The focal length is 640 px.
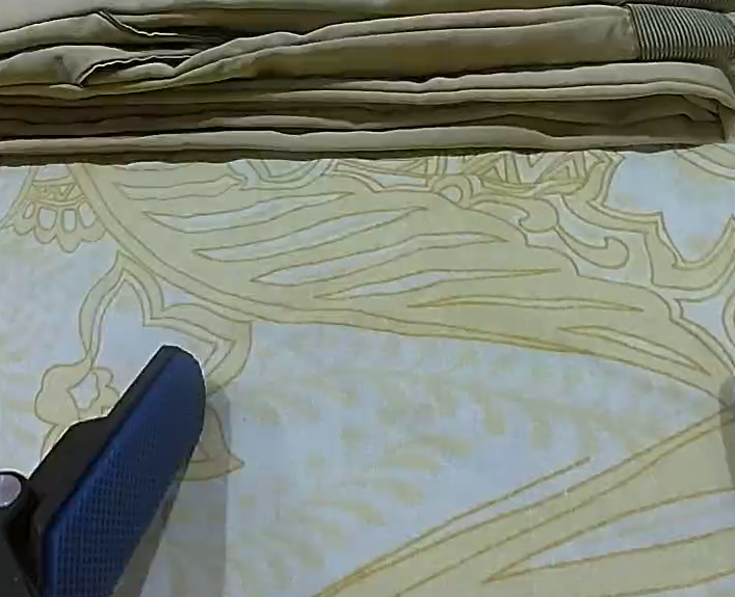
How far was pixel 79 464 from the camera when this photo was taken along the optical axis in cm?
8.5

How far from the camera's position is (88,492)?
0.081 meters

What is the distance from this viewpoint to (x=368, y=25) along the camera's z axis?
0.151 meters

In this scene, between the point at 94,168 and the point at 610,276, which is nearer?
the point at 610,276

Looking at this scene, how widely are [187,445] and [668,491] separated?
84mm

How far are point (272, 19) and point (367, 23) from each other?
1.01 inches

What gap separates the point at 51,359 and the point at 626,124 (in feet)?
0.497

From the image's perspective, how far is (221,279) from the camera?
141 mm

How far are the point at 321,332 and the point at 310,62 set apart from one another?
0.231 feet

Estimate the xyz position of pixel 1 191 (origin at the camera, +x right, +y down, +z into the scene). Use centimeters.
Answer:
(-11.3, -2.6, 17.2)

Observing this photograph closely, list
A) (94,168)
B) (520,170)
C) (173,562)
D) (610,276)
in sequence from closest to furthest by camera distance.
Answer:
(173,562)
(610,276)
(520,170)
(94,168)

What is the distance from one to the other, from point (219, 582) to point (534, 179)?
0.112 metres

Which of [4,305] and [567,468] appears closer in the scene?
[567,468]

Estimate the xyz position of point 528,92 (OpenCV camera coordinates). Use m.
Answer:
(0.039, -0.050, 0.148)

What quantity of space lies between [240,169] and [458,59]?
0.207 ft

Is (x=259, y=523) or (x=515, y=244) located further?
(x=515, y=244)

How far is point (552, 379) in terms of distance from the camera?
115 mm

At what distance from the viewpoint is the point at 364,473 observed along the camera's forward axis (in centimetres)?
11.0

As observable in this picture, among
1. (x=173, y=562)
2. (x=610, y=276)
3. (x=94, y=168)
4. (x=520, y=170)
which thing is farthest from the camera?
(x=94, y=168)

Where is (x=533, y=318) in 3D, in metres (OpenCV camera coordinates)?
(0.033, 0.004, 0.124)

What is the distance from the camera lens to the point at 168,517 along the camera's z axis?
0.109 meters

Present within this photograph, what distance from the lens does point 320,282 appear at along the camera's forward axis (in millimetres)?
137

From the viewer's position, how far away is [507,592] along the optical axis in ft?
0.308
